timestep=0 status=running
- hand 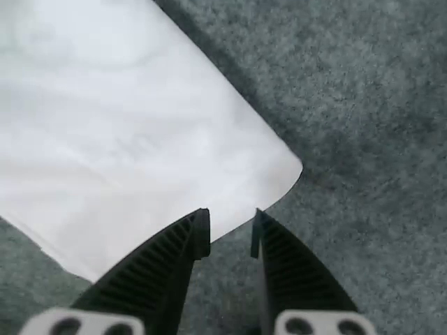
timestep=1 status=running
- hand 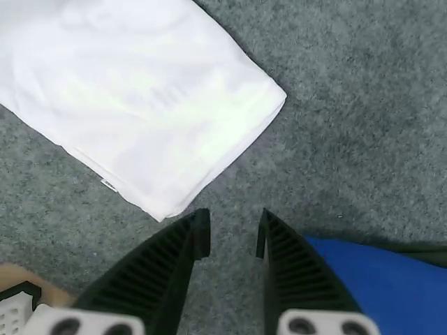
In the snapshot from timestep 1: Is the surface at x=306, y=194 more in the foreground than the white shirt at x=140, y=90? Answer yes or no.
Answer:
no
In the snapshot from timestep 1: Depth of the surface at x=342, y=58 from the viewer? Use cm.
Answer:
It's about 25.3 cm away.
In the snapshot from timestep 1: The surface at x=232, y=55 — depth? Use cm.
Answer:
23.9 cm from the camera.
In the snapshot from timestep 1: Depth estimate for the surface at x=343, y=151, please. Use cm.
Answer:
27.5 cm, roughly.
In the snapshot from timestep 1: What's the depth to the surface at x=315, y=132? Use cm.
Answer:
The depth is 26.4 cm.
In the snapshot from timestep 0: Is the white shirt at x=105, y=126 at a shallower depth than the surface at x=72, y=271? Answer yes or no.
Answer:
yes
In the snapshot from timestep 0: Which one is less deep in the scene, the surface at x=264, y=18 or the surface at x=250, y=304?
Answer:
The surface at x=264, y=18, it seems.
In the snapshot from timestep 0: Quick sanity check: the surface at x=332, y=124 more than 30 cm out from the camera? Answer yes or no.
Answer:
no
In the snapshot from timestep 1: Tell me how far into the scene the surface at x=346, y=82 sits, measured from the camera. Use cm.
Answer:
Roughly 25.8 cm.
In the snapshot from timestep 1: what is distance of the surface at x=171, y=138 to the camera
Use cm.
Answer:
24.6 cm.
